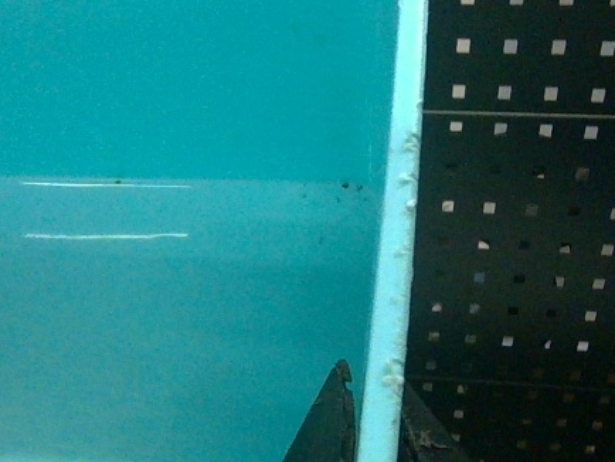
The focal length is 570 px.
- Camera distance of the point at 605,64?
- 48.2 centimeters
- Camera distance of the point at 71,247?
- 18.5 centimeters
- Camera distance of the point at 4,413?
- 17.1 centimeters
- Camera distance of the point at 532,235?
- 50.9 centimeters
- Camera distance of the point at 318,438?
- 7.8 centimeters
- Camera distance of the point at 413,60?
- 6.6 centimeters
